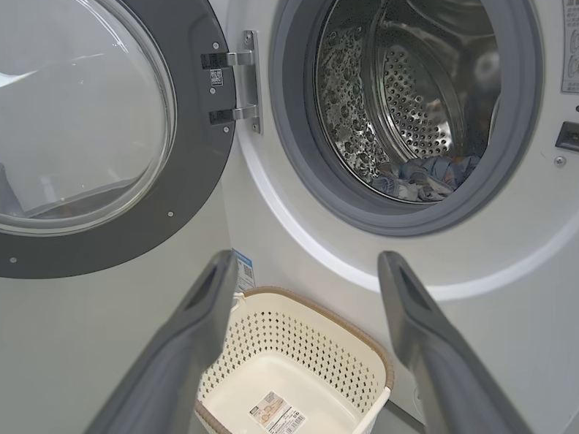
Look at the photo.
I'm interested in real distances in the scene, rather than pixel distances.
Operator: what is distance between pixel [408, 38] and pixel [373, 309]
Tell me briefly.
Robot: Around 61 cm, point to point.
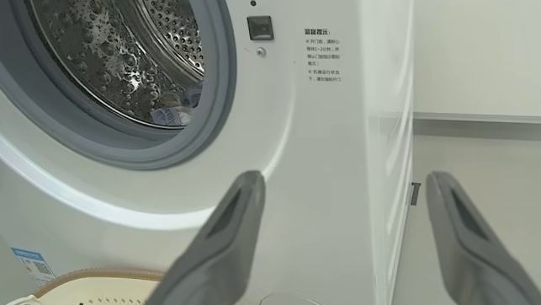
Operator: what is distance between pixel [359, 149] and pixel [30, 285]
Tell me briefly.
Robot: Around 79 cm, point to point.
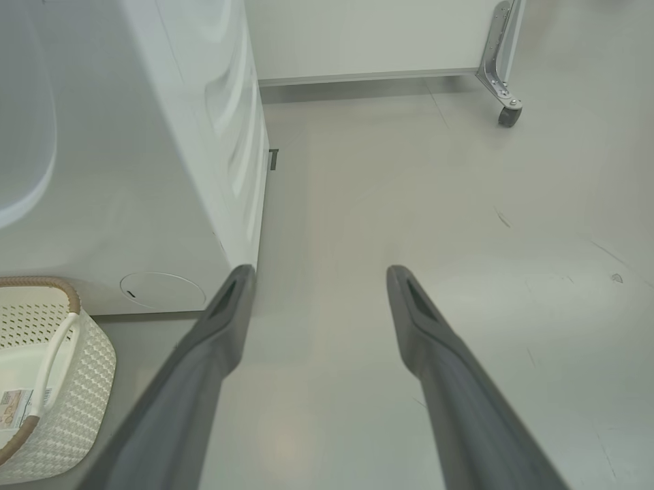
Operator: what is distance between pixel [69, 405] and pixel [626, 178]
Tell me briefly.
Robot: Around 112 cm, point to point.
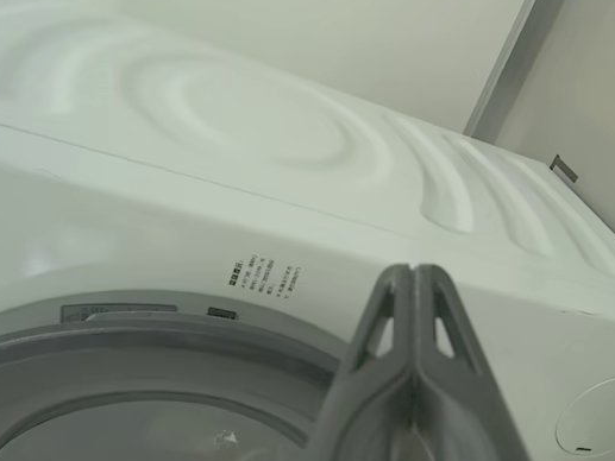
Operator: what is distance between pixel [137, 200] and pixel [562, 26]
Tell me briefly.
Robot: Around 99 cm, point to point.
